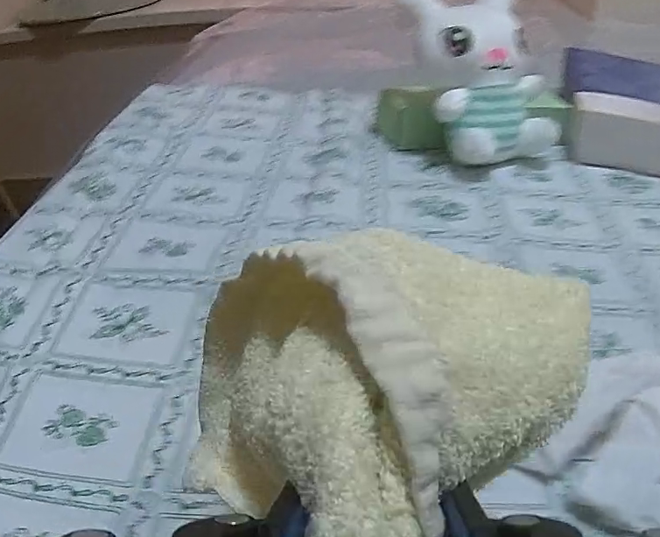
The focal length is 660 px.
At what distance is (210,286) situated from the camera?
42.4 cm

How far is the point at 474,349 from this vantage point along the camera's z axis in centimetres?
14.0

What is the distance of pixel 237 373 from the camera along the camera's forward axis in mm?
152

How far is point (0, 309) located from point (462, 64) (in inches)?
16.88

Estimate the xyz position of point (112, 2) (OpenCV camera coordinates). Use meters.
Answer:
(-0.555, -0.680, 1.501)

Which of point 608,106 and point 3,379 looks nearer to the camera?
point 3,379

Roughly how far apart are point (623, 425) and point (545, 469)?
4.4 cm

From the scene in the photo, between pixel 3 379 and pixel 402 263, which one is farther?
pixel 3 379

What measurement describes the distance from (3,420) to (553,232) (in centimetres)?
41.6

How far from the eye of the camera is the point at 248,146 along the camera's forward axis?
63.1 centimetres

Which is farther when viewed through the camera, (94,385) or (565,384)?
(94,385)

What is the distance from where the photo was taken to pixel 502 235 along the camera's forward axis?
494mm

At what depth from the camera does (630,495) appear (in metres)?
0.265

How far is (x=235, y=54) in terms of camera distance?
910mm

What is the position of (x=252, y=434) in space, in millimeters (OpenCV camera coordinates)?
(-18, 37, 143)

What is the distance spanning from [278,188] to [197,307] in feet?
0.569

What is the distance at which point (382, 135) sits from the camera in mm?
659

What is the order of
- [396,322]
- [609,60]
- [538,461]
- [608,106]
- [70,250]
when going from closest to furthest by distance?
[396,322] < [538,461] < [70,250] < [608,106] < [609,60]

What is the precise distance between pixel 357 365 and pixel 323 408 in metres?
0.012

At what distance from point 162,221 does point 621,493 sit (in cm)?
37.8

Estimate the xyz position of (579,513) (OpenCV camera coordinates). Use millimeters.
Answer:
(115, 113, 273)

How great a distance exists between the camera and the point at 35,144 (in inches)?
61.95

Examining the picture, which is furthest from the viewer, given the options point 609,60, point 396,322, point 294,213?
point 609,60
